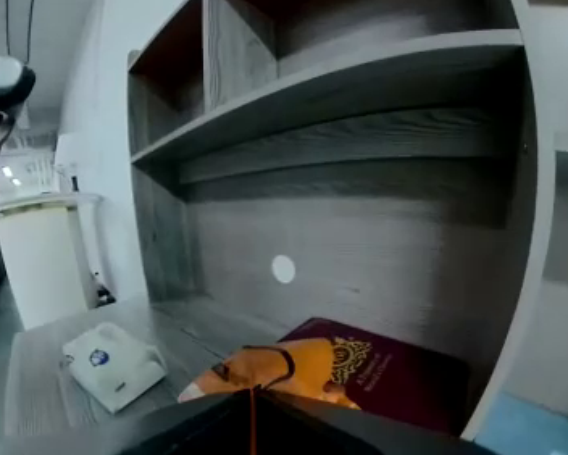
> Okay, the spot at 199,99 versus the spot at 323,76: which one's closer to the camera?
the spot at 323,76
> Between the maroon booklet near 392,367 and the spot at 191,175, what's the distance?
53.2cm
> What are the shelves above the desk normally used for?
They are normally used for storing or displaying things such as books.
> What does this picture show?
A grey wood-grain desk with built-in shelves holds a maroon booklet, an orange item and a small white packet, with part of a gripper at the bottom edge.
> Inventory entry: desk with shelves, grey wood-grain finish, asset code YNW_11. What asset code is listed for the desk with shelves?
The asset code is YNW_11.
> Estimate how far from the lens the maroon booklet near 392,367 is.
24.0cm
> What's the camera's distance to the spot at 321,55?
32.7cm
